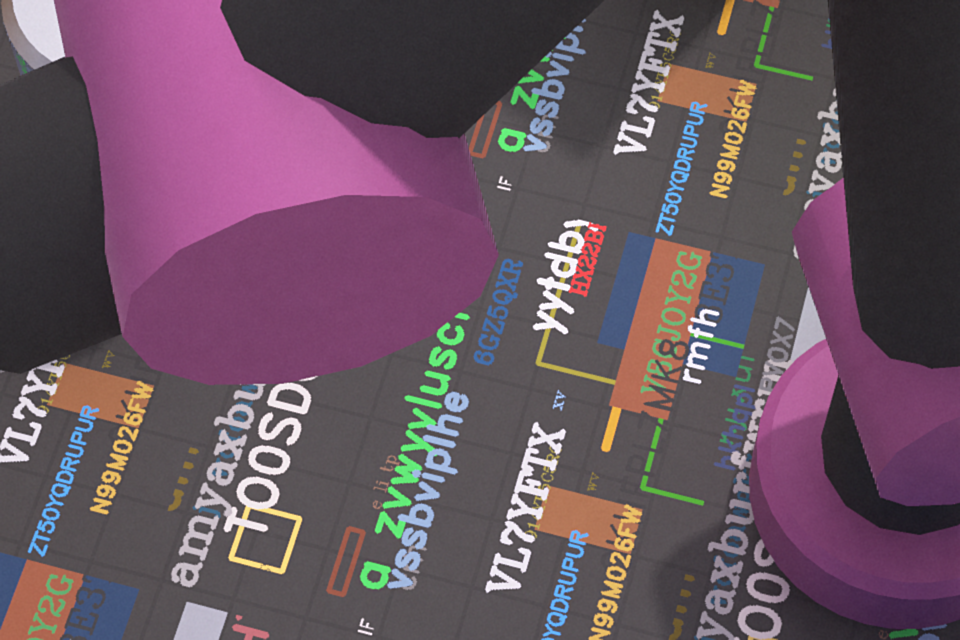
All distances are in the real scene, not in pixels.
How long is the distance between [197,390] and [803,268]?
223mm

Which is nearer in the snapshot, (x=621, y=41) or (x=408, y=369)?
(x=408, y=369)

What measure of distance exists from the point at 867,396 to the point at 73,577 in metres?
0.272

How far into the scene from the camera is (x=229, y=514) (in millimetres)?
818

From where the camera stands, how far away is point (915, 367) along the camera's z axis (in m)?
0.672

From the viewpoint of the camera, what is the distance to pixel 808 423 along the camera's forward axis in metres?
0.793

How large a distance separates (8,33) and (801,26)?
28.8 centimetres

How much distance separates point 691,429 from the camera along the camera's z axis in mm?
831

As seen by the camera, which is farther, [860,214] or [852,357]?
[852,357]

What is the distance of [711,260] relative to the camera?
858mm

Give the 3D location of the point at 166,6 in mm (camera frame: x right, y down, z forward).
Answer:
(-58, -58, 468)

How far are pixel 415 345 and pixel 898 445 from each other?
0.717 ft

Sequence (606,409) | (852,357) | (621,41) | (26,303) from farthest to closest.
(621,41) → (606,409) → (852,357) → (26,303)

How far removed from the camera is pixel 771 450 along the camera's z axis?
78.9 centimetres

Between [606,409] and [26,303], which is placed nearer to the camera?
[26,303]

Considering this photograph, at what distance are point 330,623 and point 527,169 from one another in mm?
177

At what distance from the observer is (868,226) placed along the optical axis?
0.616 metres

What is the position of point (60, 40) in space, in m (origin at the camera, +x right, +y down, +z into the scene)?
(-0.127, -0.085, 0.769)

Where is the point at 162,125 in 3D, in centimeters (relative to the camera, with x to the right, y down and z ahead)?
(-5.8, -3.5, 45.9)

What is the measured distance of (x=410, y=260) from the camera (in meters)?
0.474

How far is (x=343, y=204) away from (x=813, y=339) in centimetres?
41.9

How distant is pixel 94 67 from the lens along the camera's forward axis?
478 mm

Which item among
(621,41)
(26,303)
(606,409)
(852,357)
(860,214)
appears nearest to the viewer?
(26,303)
